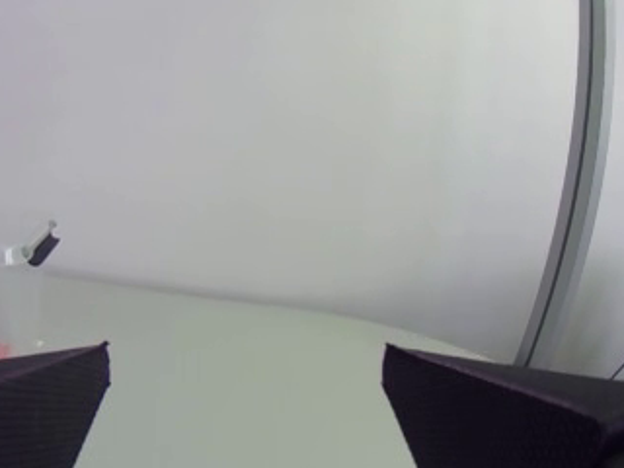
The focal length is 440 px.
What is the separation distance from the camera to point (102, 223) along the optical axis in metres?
0.739

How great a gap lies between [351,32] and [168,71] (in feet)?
1.094

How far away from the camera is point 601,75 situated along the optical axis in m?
0.572

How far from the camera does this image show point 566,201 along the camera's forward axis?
65.1 cm

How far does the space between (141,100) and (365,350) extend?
562 mm

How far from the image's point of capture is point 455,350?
2.430ft

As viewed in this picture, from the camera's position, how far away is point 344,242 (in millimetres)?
829

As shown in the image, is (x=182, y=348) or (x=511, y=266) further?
(x=511, y=266)

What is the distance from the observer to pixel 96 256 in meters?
0.750

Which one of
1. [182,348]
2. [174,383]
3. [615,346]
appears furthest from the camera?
[615,346]

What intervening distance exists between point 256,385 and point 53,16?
715 millimetres

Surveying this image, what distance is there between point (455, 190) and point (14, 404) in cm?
86.6

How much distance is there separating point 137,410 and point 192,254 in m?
0.398

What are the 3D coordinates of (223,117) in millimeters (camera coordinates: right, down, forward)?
(-150, -202, 739)

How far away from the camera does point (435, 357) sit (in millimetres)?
88

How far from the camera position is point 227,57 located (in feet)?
2.349

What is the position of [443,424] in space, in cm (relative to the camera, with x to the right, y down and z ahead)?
(2.6, 3.6, 7.8)

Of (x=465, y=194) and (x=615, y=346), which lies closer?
(x=465, y=194)

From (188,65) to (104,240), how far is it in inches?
13.84

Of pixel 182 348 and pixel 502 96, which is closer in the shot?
pixel 182 348

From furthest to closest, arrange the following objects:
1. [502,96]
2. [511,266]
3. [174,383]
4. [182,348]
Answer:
[511,266], [502,96], [182,348], [174,383]

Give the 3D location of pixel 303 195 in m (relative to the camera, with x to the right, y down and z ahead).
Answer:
(-0.015, -0.068, 0.796)

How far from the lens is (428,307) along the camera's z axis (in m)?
0.895
